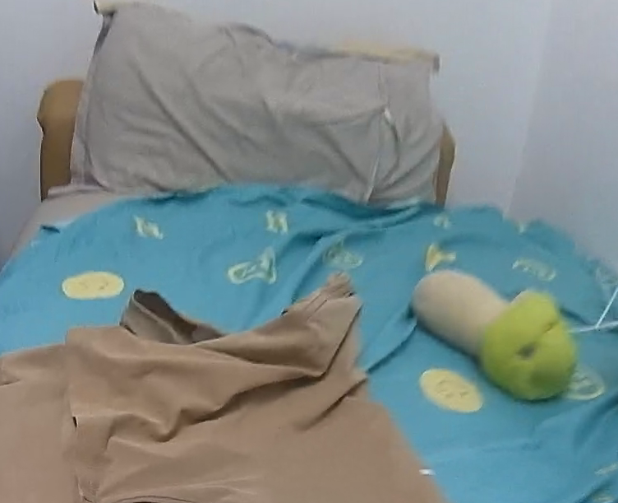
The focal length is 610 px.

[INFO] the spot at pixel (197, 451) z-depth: 407 mm
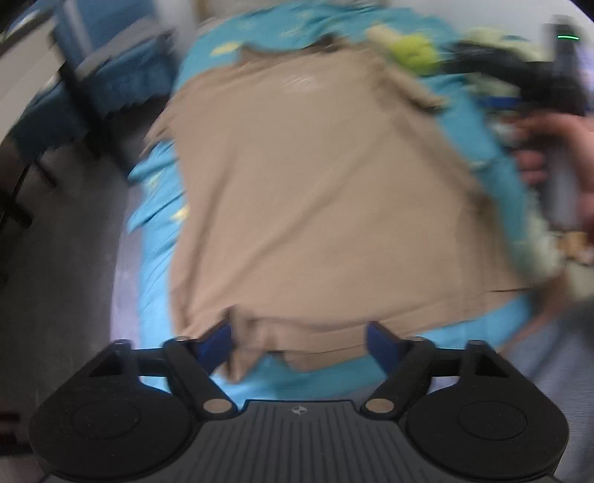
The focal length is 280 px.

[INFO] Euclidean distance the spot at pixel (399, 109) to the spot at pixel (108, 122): 945 mm
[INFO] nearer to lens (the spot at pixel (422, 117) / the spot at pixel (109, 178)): the spot at pixel (422, 117)
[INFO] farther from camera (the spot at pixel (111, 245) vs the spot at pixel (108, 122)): the spot at pixel (111, 245)
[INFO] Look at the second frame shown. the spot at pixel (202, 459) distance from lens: 41 mm
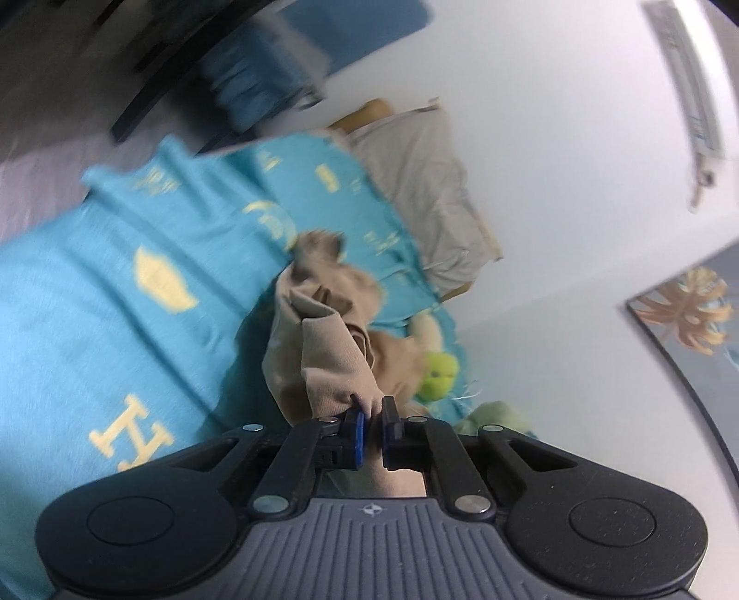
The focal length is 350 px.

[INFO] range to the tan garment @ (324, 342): 156 mm
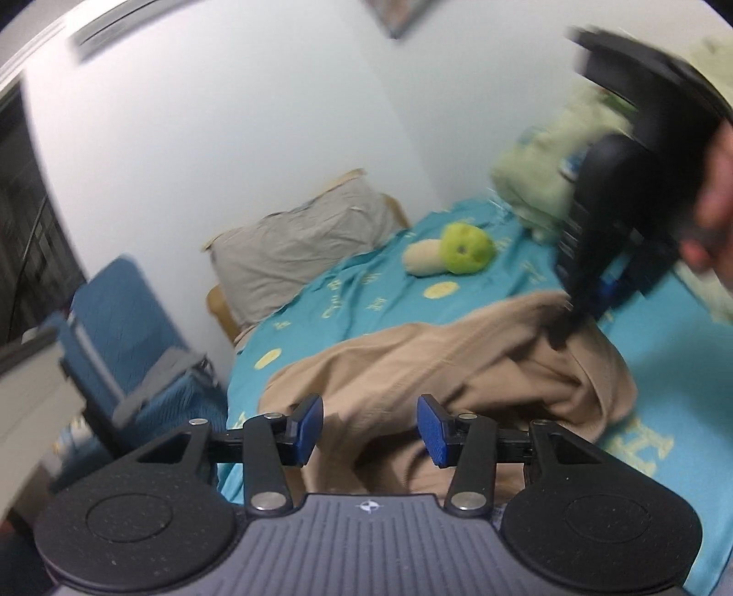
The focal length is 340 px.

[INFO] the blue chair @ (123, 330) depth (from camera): 1204 mm
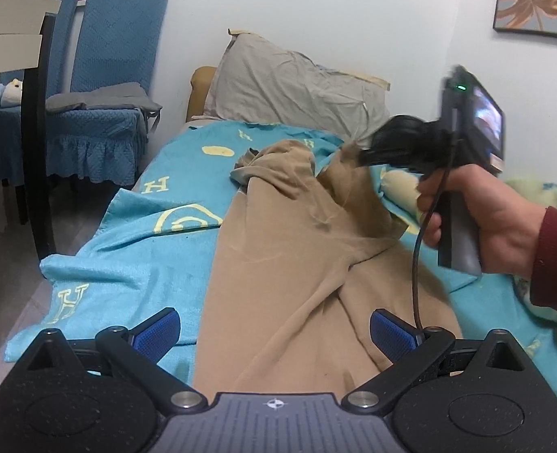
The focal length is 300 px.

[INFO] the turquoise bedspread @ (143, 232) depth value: 307 mm
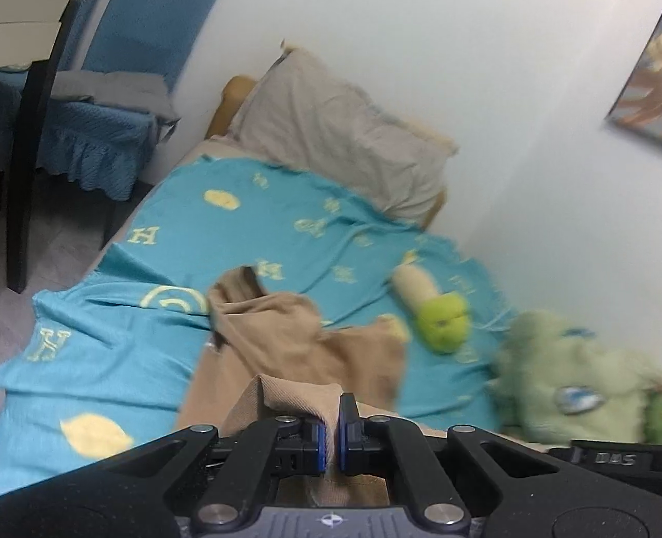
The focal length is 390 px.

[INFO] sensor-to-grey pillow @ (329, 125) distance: 1120 mm
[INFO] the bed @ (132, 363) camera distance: 315 mm
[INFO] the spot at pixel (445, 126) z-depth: 1429 mm
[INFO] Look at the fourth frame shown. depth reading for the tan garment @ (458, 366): 182 mm
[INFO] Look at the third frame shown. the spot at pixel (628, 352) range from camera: 1099 mm
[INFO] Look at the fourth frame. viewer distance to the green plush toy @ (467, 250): 642 mm
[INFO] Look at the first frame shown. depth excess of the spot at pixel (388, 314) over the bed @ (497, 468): 236 mm
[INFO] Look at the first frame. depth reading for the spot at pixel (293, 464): 414 mm
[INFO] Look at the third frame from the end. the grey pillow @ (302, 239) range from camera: 1178 mm
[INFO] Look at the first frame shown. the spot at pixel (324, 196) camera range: 1064 mm
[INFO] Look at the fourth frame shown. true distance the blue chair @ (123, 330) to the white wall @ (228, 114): 1046 mm
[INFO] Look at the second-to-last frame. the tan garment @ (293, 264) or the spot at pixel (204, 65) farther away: the spot at pixel (204, 65)
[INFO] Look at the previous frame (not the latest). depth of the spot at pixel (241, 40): 994 mm
